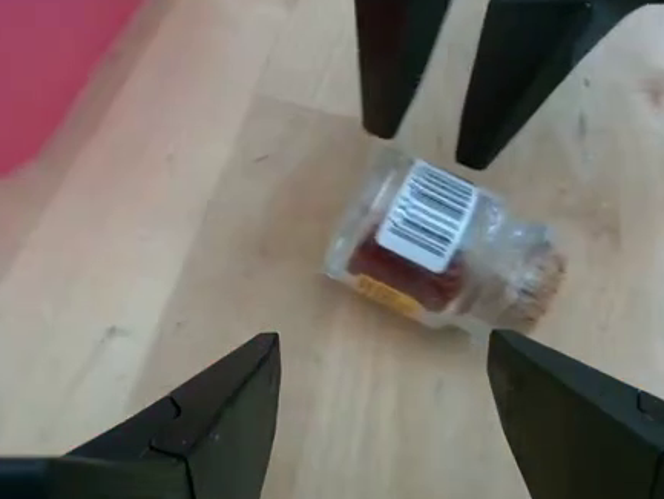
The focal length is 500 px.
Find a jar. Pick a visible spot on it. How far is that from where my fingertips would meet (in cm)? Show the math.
Where the fingertips would meet: pixel (379, 346), depth ≈ 11.0 cm
Jar: pixel (433, 252), depth ≈ 12.3 cm
Ahead = object depth - fingertip depth = 12.3 - 11.0 = 1.3 cm
Right of the fingertips ≈ 1.4 cm
Down from the fingertips ≈ -2.1 cm
Total distance = √(ahead² + right² + down²) = √(1.3² + 1.4² + (-2.1)²) = 2.8 cm
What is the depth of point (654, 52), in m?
0.228
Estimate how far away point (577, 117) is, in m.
0.202
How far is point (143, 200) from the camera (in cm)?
15.8
